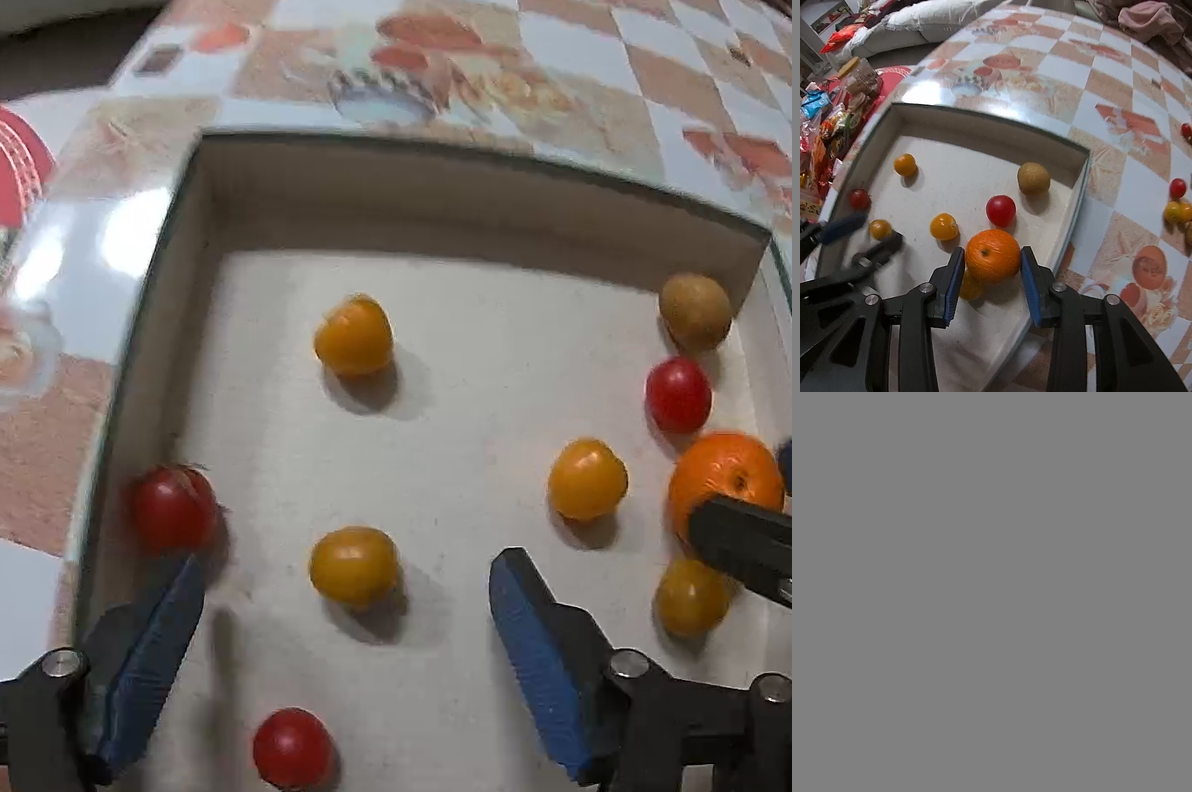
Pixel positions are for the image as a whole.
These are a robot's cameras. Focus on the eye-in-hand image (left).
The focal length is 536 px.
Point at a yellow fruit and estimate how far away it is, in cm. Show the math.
Position in the image: (354, 565)
Opposite edges: (317, 590), (395, 544)
Span in pixels = √((395 − 317)² + (590 − 544)²) = 91 px
Real span ≈ 2.1 cm
Distance = focal length × real span ÷ span in pixels = 536 × 2.1 ÷ 91 = 12.4 cm
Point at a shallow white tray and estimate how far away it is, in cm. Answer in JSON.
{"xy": [185, 310], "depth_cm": 15.4}
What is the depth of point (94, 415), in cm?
15.4
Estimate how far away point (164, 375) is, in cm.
14.3
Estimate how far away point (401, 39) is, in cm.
21.5
